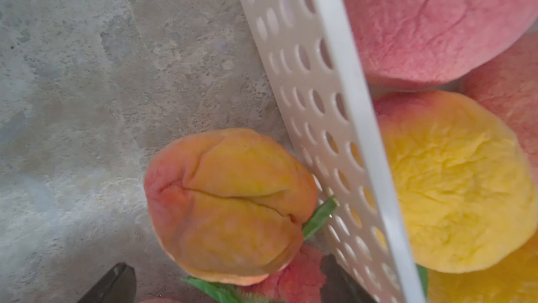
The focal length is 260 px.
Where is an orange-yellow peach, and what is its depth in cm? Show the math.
Pixel: (230, 192)
Opposite edges: (169, 144), (288, 262)
Apparent span = √((288 - 169)² + (262 - 144)²) = 168 px
Actual span ≈ 6.1 cm
Distance from the camera = focal length × actual span / apparent span = 260 × 6.1 / 168 = 9.4 cm
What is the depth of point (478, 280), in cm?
11.9
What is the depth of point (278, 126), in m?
0.142
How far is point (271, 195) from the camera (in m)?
0.093
